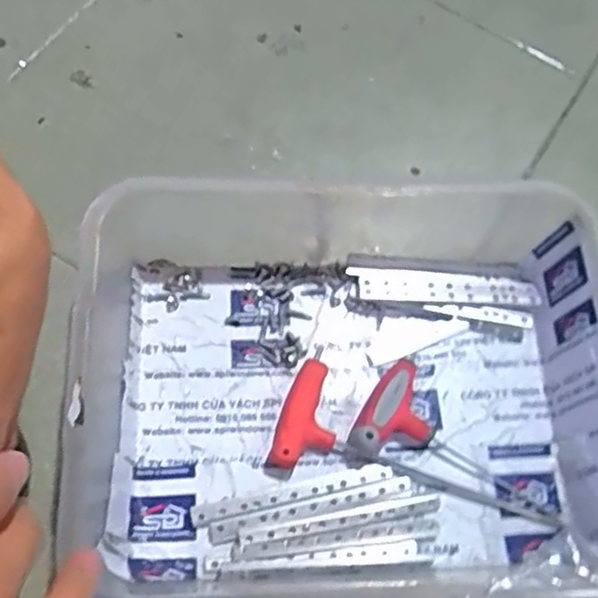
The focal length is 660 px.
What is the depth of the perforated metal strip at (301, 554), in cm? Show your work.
Endpoints: (201, 562), (418, 549)
True span ≈ 13.8 cm
Span in pixels = sqrt((418 - 201)^2 + (562 - 549)^2) = 217 px
Distance = focal length * true span / span in pixels = 660 * 13.8 / 217 = 42.0 cm
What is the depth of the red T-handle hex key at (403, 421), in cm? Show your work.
Endpoints: (265, 463), (564, 524)
True span ≈ 20.1 cm
Span in pixels = sqrt((564 - 265)^2 + (524 - 463)^2) = 305 px
Distance = focal length * true span / span in pixels = 660 * 20.1 / 305 = 43.5 cm
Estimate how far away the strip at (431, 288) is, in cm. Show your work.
Endpoints: (357, 283), (538, 292)
True span ≈ 13.8 cm
Span in pixels = sqrt((538 - 357)^2 + (292 - 283)^2) = 181 px
Distance = focal length * true span / span in pixels = 660 * 13.8 / 181 = 50.3 cm
